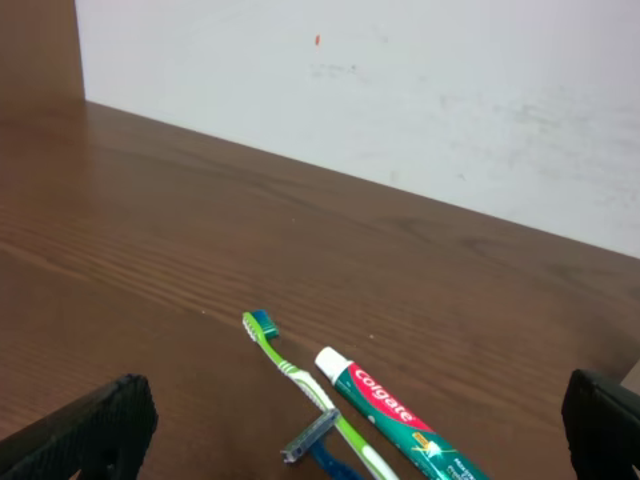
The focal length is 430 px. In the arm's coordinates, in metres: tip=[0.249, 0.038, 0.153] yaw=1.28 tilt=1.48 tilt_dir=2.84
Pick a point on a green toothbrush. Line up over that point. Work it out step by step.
Green toothbrush: at (260, 327)
Spot straight below the gripper: below the picture
Error right in the picture: about -0.033 m
Error up in the picture: about 0.182 m
Picture right, in the arm's axes = (cos(yaw), sin(yaw)) = (cos(1.28), sin(1.28)) = (0.287, 0.958)
Picture up, in the arm's axes = (-sin(yaw), cos(yaw)) = (-0.958, 0.287)
Move = error right * picture right + error up * picture up = -0.033 * (0.287, 0.958) + 0.182 * (-0.958, 0.287) = (-0.184, 0.021) m
New position = tip + move = (0.249, 0.038) + (-0.184, 0.021) = (0.065, 0.059) m
Distance to move = sqrt((-0.184)^2 + 0.021^2) = 0.185 m
Lined up before the move (within 0.02 m)? 0.185 >= 0.02, so no
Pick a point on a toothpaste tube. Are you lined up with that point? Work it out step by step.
Toothpaste tube: at (379, 407)
Spot straight below the gripper: below the picture
Error right in the picture: about 0.054 m
Error up in the picture: about 0.117 m
Picture right, in the arm's axes = (cos(yaw), sin(yaw)) = (cos(1.28), sin(1.28)) = (0.287, 0.958)
Picture up, in the arm's axes = (-sin(yaw), cos(yaw)) = (-0.958, 0.287)
Move = error right * picture right + error up * picture up = 0.054 * (0.287, 0.958) + 0.117 * (-0.958, 0.287) = (-0.097, 0.085) m
New position = tip + move = (0.249, 0.038) + (-0.097, 0.085) = (0.152, 0.123) m
Distance to move = sqrt((-0.097)^2 + 0.085^2) = 0.129 m
Lined up (within 0.02 m)? 0.129 >= 0.02, so no
